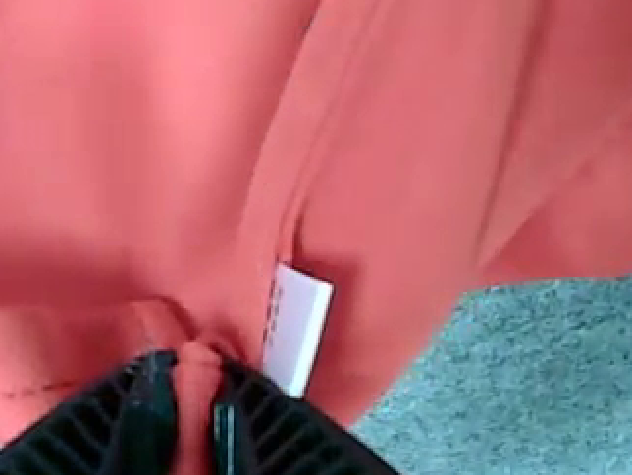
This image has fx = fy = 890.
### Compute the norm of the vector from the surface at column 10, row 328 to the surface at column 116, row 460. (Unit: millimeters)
Close to 54 millimeters.

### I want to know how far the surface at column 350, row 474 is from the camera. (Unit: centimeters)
Its depth is about 10.4 centimeters.

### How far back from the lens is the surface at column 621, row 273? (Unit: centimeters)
That's 19.4 centimeters.

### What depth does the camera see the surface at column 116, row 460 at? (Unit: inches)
Looks like 4.3 inches.

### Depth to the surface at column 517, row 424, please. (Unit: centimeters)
I'd say 23.7 centimeters.

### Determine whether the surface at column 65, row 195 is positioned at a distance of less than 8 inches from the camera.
yes

